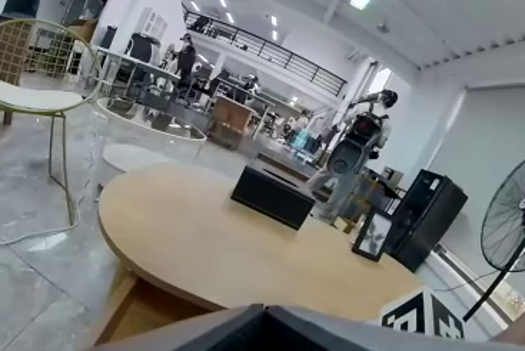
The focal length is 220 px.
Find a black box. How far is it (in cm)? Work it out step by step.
Position in the image: (275, 195)
Edge pixels: (238, 179), (310, 214)
Apparent size = √((310 - 238)² + (214 - 179)²) = 80 px
Physical size ≈ 20.9 cm
Depth = focal length · physical size / apparent size = 220 · 20.9 / 80 = 57.5 cm
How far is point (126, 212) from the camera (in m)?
0.315
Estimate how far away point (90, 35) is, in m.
3.157
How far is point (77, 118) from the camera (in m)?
1.748
